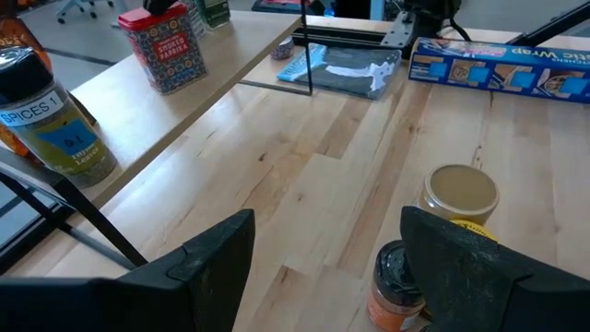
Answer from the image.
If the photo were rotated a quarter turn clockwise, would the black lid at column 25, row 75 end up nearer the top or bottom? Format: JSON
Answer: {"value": "top"}
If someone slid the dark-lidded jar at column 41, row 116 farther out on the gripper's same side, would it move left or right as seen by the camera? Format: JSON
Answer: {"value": "left"}
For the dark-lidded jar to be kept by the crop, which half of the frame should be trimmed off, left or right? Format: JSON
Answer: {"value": "right"}
